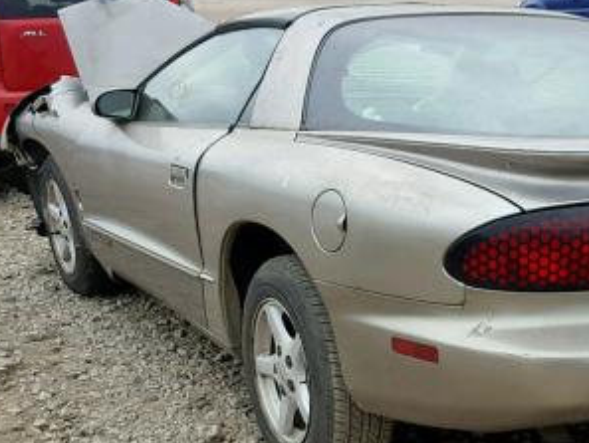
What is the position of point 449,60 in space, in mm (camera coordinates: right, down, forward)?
(490, -507, 3663)

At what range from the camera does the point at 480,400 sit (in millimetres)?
2820

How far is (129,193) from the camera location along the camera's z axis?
466cm

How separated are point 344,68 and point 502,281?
119 centimetres

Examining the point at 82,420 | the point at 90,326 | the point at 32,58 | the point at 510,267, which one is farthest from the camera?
the point at 32,58

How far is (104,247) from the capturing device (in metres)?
5.07

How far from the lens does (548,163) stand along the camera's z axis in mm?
2789

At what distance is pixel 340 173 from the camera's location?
3202 mm

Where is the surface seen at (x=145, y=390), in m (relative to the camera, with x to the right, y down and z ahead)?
(-0.58, 0.66, 4.55)

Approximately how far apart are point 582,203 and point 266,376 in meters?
1.36

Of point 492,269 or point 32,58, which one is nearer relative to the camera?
point 492,269

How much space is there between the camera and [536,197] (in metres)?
2.79

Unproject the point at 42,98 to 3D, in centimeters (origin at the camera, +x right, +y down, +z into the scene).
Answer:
(-125, -61, 600)

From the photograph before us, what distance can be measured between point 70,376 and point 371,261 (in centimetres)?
213

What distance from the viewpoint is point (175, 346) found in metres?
5.02

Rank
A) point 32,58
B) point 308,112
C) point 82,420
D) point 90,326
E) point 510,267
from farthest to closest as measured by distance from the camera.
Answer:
point 32,58 → point 90,326 → point 82,420 → point 308,112 → point 510,267

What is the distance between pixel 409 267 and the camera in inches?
114

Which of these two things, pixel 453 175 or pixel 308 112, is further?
pixel 308 112

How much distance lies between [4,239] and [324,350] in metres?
4.30

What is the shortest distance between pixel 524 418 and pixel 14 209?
228 inches

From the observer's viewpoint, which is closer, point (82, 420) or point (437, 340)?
point (437, 340)

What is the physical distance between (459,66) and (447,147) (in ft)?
2.39

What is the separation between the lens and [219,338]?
4034mm
